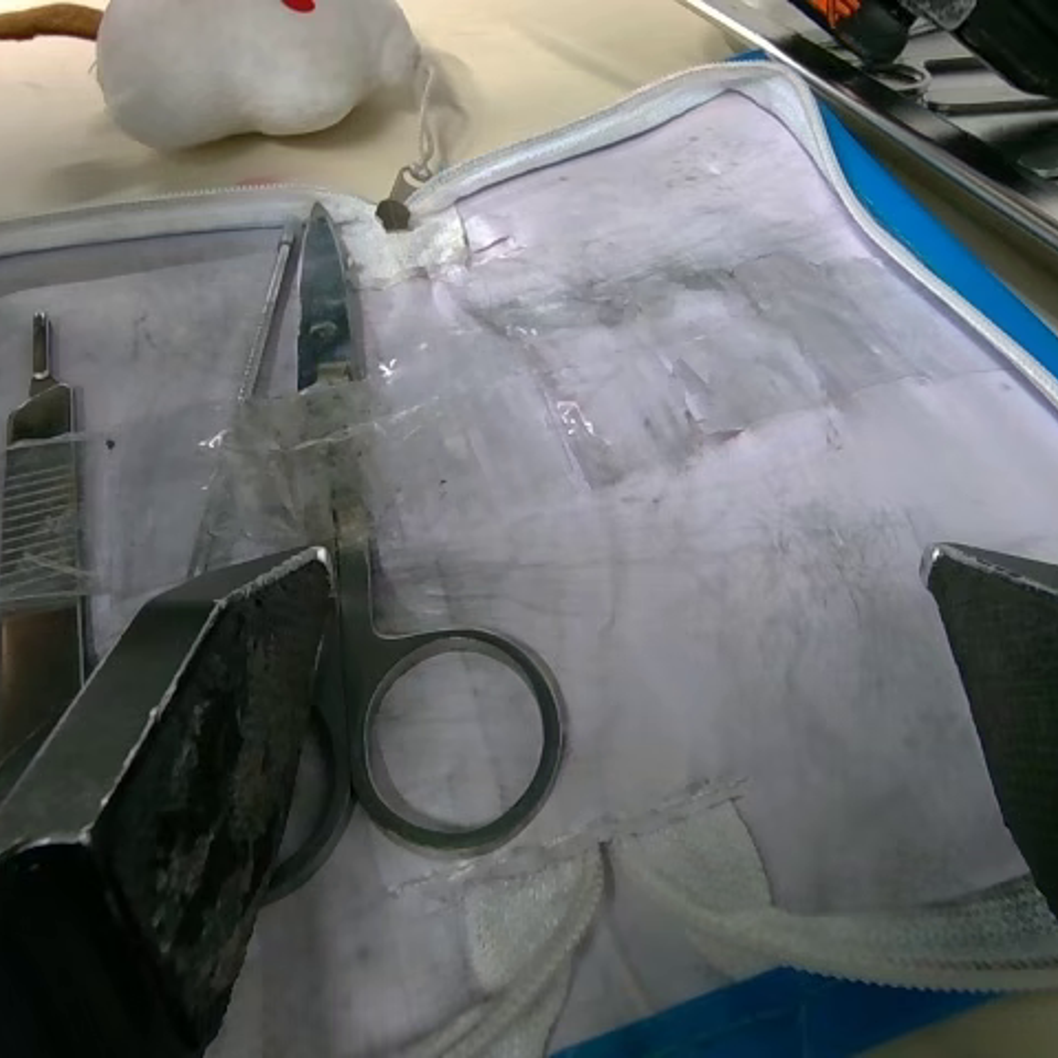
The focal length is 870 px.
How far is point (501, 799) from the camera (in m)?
0.093
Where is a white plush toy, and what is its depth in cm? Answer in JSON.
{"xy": [261, 56], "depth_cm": 19.2}
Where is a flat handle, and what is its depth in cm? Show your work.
Position in the image: (38, 505)
Opposite edges: (1, 540), (85, 543)
Apparent size = sqrt((85 - 1)^2 + (543 - 540)^2) = 84 px
Physical size ≈ 1.1 cm
Distance from the camera = focal length * physical size / apparent size = 870 * 1.1 / 84 = 11.4 cm
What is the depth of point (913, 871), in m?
0.081
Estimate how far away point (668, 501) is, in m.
0.115
